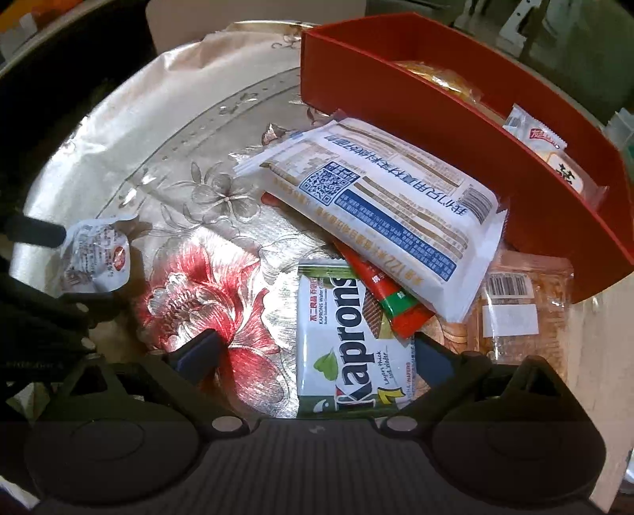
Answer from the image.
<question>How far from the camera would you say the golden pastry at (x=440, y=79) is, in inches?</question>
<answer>The camera is 7.3 inches from the golden pastry at (x=440, y=79).</answer>
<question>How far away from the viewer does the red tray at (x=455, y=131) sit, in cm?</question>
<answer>Somewhere near 15.5 centimetres.</answer>
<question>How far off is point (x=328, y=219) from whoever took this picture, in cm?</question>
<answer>Around 14.2 centimetres.</answer>
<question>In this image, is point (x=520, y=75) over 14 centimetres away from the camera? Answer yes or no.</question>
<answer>Yes.</answer>
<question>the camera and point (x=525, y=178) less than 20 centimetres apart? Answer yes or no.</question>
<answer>Yes.</answer>
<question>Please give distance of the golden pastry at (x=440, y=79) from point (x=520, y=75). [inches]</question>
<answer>5.2 inches or so.</answer>
